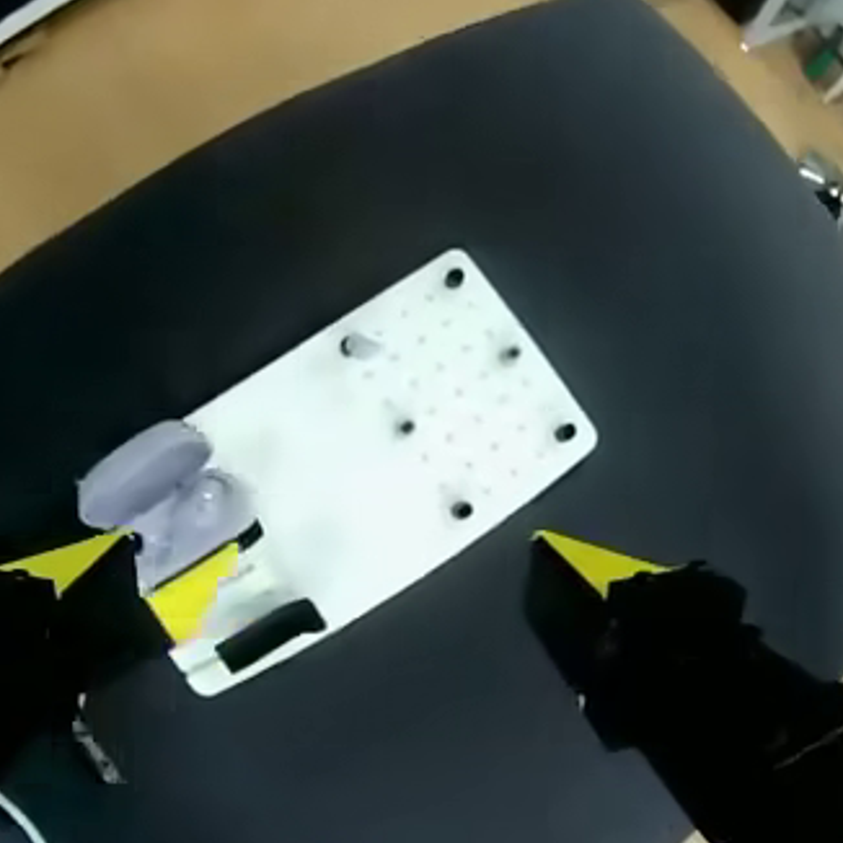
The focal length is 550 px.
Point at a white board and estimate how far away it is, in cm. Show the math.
Location: (391, 448)
Edge pixels: (269, 365), (410, 584)
Span in the image = √((410 − 269)² + (584 − 365)²) = 260 px
Physical span ≈ 16.0 cm
Distance = focal length × physical span / span in the image = 550 × 16.0 / 260 = 33.8 cm
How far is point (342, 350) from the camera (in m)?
0.332
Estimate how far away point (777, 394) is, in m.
0.331
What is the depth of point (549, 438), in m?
0.323
